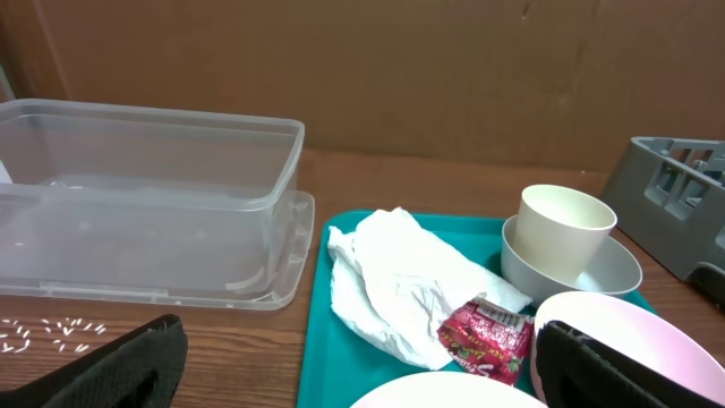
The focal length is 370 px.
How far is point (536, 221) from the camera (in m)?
0.306
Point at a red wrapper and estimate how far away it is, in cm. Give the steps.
Pixel: (487, 339)
Opposite edges: (443, 322), (527, 355)
Apparent size = sqrt((527 - 443)^2 + (355 - 322)^2) = 90 px
True size: about 6.2 cm
Distance from the camera = focal length * true size / apparent size = 370 * 6.2 / 90 = 25.5 cm
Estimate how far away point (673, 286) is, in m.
0.383
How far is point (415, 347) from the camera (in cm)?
27.0
